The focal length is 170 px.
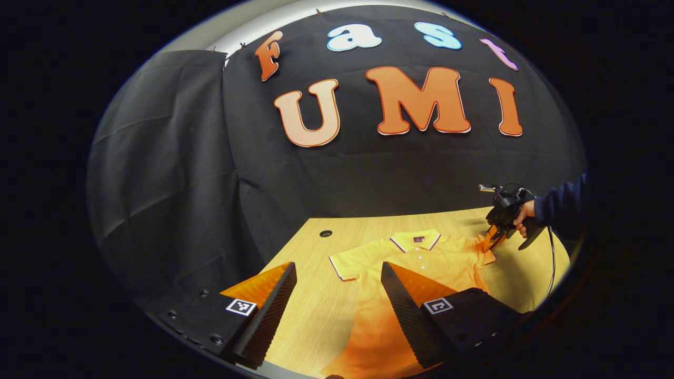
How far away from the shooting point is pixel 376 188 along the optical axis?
0.69 meters

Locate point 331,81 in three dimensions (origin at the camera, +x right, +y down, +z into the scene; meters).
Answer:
(-0.022, -0.523, 0.554)

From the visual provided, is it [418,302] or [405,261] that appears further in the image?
[405,261]

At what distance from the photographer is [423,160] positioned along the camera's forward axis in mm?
593

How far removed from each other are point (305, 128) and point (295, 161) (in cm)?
18.0

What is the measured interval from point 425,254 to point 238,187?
883 mm

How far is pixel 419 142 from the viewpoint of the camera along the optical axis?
570 millimetres

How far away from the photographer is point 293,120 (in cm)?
66.4

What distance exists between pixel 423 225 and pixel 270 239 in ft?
2.49

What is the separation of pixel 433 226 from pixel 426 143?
0.37 meters

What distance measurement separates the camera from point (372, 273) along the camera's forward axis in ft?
1.34

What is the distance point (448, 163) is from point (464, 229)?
0.993ft

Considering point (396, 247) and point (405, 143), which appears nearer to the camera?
point (396, 247)

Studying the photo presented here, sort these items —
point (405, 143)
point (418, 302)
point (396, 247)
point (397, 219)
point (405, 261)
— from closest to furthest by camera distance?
point (418, 302), point (405, 261), point (396, 247), point (405, 143), point (397, 219)

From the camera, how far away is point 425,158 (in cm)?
58.8

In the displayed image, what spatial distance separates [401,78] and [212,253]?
45.47 inches

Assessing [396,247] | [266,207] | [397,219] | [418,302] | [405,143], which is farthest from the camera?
[266,207]

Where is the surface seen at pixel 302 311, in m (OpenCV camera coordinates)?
(-0.083, 0.325, 0.307)

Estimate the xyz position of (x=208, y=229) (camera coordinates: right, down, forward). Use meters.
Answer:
(-0.574, 0.183, 0.580)

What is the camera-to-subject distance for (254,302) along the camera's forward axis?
74 millimetres

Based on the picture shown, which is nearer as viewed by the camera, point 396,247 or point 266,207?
point 396,247

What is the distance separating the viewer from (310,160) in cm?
72.2

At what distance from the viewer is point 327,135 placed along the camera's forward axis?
65.6cm
